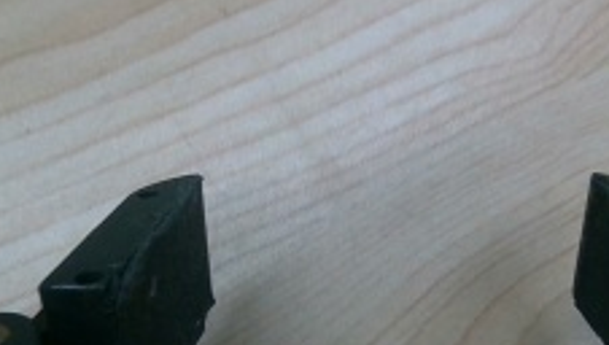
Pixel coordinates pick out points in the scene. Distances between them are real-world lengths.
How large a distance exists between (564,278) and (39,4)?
0.134m

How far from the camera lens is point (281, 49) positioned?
139 mm

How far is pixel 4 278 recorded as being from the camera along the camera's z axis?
0.118 meters

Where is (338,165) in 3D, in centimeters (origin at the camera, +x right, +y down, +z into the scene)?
(0.7, -0.1, 12.4)

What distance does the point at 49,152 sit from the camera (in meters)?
0.130

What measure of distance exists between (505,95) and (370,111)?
31 millimetres

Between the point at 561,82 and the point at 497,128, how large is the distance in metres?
0.020

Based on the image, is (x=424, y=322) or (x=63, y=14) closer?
(x=424, y=322)

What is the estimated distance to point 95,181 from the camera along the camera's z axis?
4.96 inches

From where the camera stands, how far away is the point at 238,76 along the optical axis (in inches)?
5.35

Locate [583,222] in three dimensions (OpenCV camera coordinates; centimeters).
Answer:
(5.4, 0.9, 10.8)

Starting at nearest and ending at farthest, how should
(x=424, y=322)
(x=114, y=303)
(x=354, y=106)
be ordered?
(x=114, y=303), (x=424, y=322), (x=354, y=106)

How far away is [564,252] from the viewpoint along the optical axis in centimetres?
11.3

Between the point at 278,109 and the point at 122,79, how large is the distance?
36 mm

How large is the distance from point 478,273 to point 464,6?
6.7 centimetres

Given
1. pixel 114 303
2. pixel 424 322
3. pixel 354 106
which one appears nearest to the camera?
pixel 114 303

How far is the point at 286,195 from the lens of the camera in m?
0.122

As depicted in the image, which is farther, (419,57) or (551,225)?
(419,57)

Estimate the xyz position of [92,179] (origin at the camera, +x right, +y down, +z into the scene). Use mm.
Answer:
(-44, 2, 127)

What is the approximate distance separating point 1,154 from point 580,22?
13.4 centimetres

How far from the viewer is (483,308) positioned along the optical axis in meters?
0.108

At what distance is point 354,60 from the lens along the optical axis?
136mm
